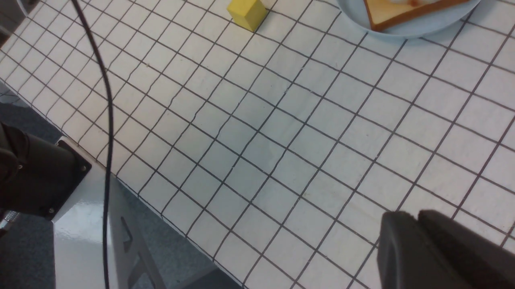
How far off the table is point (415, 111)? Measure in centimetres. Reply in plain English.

Its height is 0.0 cm.

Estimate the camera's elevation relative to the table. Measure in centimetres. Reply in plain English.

The camera is at 41.2 cm.

